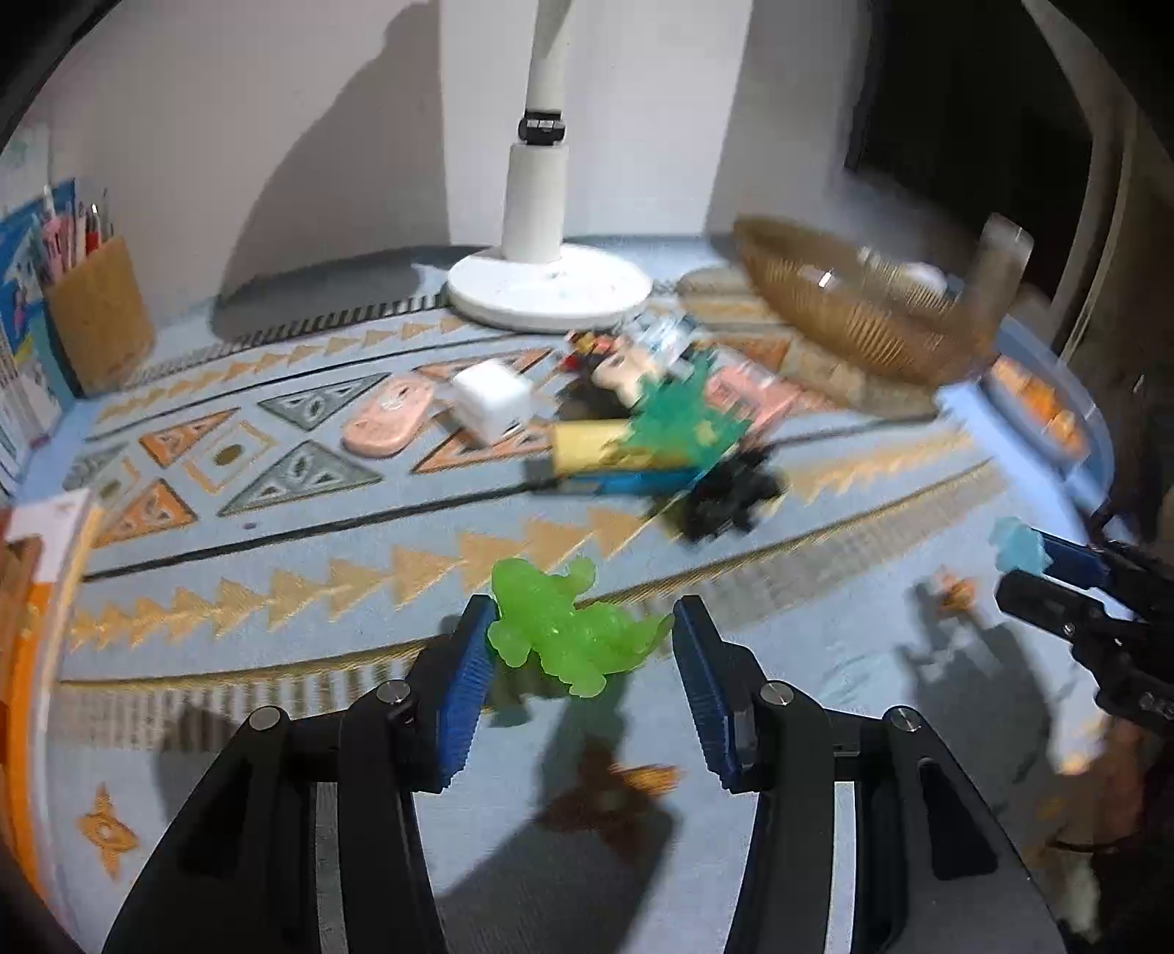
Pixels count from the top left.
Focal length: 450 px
1. Sorting objects by depth in ascending order, with depth measured from the camera, which comes last, the bright green translucent toy lizard near (585, 643) or the white charger cube near (491, 395)?
A) the white charger cube B) the bright green translucent toy lizard
A
2. Is `depth(the white charger cube near (491, 395)) - depth(the bright green translucent toy lizard near (585, 643))` positive or negative?
A) positive B) negative
A
